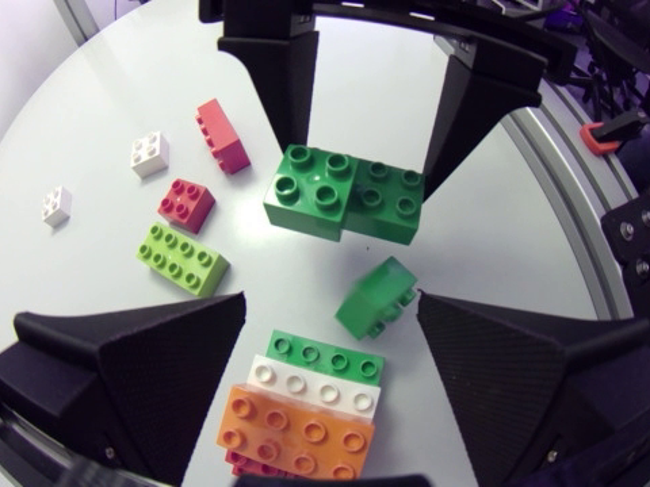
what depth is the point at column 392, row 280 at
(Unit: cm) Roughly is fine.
It's 14 cm away.
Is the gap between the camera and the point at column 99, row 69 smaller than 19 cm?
no
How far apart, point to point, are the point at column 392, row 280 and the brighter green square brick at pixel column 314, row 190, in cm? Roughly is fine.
Around 6 cm.
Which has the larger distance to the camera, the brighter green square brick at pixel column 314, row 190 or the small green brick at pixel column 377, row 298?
The small green brick lies farther out.
